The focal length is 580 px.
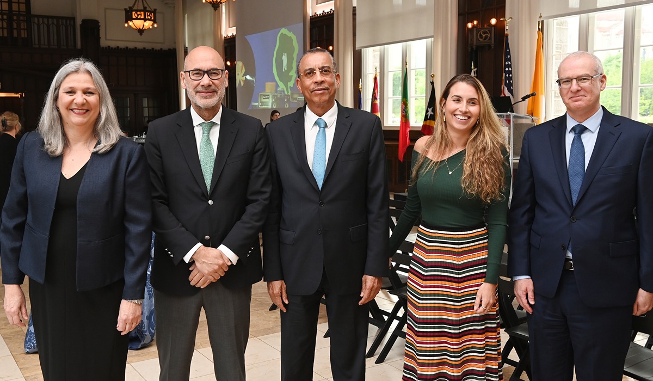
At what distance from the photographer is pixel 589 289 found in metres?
2.29

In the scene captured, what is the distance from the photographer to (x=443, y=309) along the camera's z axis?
2561mm

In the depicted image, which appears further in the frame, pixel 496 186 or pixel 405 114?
pixel 405 114

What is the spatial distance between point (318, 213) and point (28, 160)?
3.94ft

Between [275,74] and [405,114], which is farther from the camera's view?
[275,74]

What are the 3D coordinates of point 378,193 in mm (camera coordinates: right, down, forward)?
(237, 14, 2668)

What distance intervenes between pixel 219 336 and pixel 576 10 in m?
7.43

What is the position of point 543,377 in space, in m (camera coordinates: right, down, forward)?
(0.91, 0.78, 2.45)

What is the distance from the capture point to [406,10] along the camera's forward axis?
11.0 metres

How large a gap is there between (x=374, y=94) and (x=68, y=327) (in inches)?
385

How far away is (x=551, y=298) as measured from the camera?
7.88ft

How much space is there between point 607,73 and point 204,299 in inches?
298

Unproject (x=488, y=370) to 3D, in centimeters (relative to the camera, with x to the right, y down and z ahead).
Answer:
(73, 81, 261)

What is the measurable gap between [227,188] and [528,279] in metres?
1.35

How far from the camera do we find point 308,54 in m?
2.67

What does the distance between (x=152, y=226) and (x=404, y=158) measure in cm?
958

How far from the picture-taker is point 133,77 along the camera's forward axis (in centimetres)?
1936

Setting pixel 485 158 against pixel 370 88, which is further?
pixel 370 88

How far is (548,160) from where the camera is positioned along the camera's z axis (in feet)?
7.89

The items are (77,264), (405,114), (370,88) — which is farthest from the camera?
(370,88)

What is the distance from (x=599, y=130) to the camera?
2.32 m

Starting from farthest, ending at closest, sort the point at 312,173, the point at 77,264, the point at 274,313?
1. the point at 274,313
2. the point at 312,173
3. the point at 77,264

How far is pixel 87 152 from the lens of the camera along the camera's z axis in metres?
2.31
